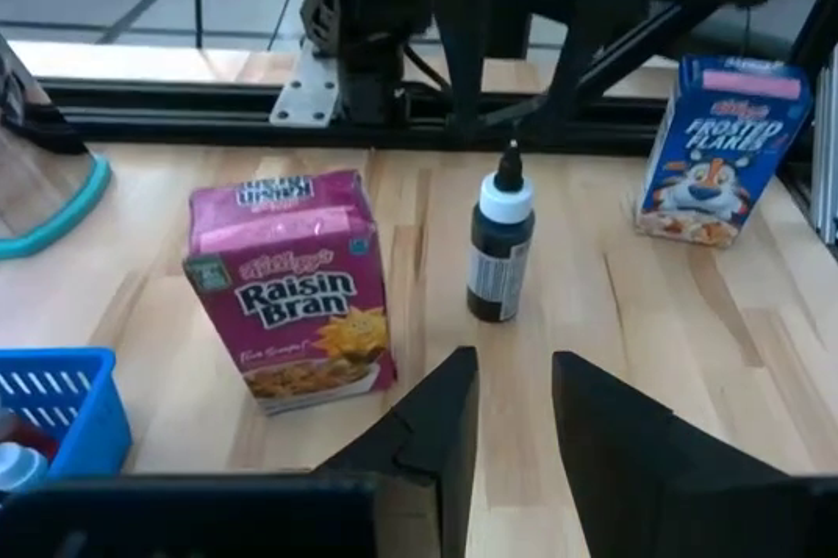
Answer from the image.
If you covered the half of the photo that doesn't show the Raisin Bran carton at [283, 263], which half would stay visible, left or right?
A. left
B. right
Answer: A. left
Is the Raisin Bran carton at [283, 263] closer to the image's right edge than to its left edge?
A. yes
B. no
Answer: B. no
